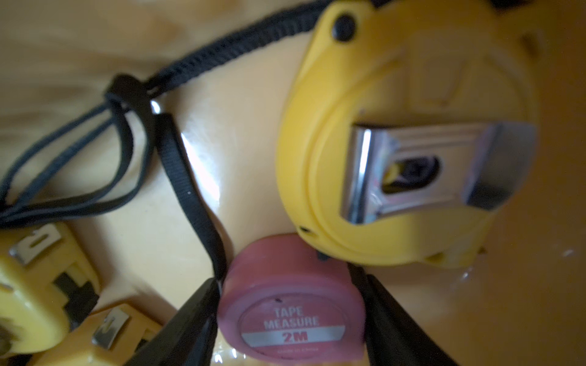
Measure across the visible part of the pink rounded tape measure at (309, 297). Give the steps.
Real span ~ 5.2 cm
Endpoints: (220, 301), (361, 296)
Apparent span = sqrt((361 - 220)**2 + (301 - 296)**2) = 141 px
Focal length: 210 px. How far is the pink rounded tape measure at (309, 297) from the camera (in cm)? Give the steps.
Distance = focal length * real span / apparent span = 210 * 5.2 / 141 = 7.7 cm
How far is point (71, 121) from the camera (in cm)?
6.3
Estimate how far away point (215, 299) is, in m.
0.089
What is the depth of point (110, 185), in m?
0.072
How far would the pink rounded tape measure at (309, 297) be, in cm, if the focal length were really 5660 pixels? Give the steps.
Distance = focal length * real span / apparent span = 5660 * 5.2 / 141 = 208.7 cm
